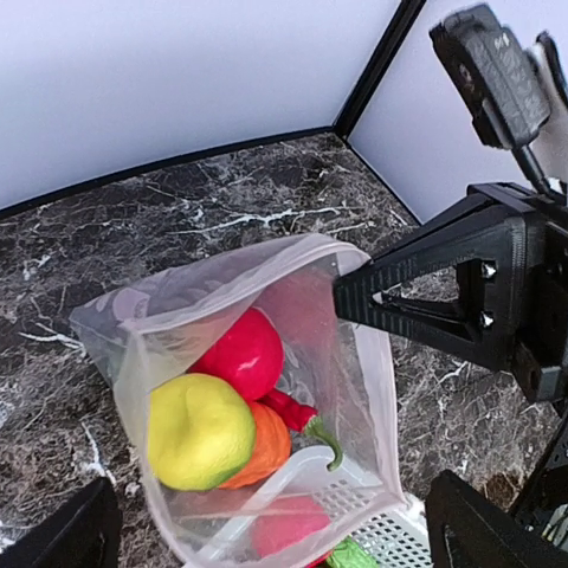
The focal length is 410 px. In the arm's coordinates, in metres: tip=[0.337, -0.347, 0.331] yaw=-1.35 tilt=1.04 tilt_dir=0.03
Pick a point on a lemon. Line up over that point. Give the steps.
Lemon: at (202, 431)
Where the gripper would land: (170, 517)
Gap right in the picture ≈ -0.001 m
Gap up in the picture ≈ 0.045 m
Picture right, in the arm's axes = (cos(yaw), sin(yaw)) = (cos(-1.35), sin(-1.35)) = (0.219, -0.976)
Picture up, in the arm's axes = (-sin(yaw), cos(yaw)) = (0.976, 0.219)
Move = gap right × picture right + gap up × picture up = -0.001 × (0.219, -0.976) + 0.045 × (0.976, 0.219) = (0.044, 0.011) m
Goal = tip + move = (0.337, -0.347) + (0.044, 0.011) = (0.381, -0.336) m
Length of the move = √(0.044² + 0.011²) = 0.045 m
Lined up to begin with (within 0.02 m)? 0.045 ≥ 0.02, so no
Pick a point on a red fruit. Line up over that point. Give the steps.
Red fruit: at (245, 357)
Where the gripper would land: (170, 517)
Gap right in the picture ≈ 0.029 m
Gap up in the picture ≈ 0.104 m
Picture right, in the arm's axes = (cos(yaw), sin(yaw)) = (cos(-1.35), sin(-1.35)) = (0.219, -0.976)
Picture up, in the arm's axes = (-sin(yaw), cos(yaw)) = (0.976, 0.219)
Move = gap right × picture right + gap up × picture up = 0.029 × (0.219, -0.976) + 0.104 × (0.976, 0.219) = (0.108, -0.006) m
Goal = tip + move = (0.337, -0.347) + (0.108, -0.006) = (0.445, -0.353) m
Length of the move = √(0.108² + (-0.006)²) = 0.108 m
Lined up to begin with (within 0.02 m)? 0.108 ≥ 0.02, so no
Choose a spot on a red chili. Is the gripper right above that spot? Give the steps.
Red chili: at (301, 419)
Where the gripper would land: (170, 517)
Gap right in the picture ≈ 0.085 m
Gap up in the picture ≈ 0.077 m
Picture right, in the arm's axes = (cos(yaw), sin(yaw)) = (cos(-1.35), sin(-1.35)) = (0.219, -0.976)
Picture up, in the arm's axes = (-sin(yaw), cos(yaw)) = (0.976, 0.219)
Move = gap right × picture right + gap up × picture up = 0.085 × (0.219, -0.976) + 0.077 × (0.976, 0.219) = (0.094, -0.066) m
Goal = tip + move = (0.337, -0.347) + (0.094, -0.066) = (0.431, -0.413) m
Length of the move = √(0.094² + (-0.066)²) = 0.115 m
Lined up (within 0.02 m)? 0.115 ≥ 0.02, so no
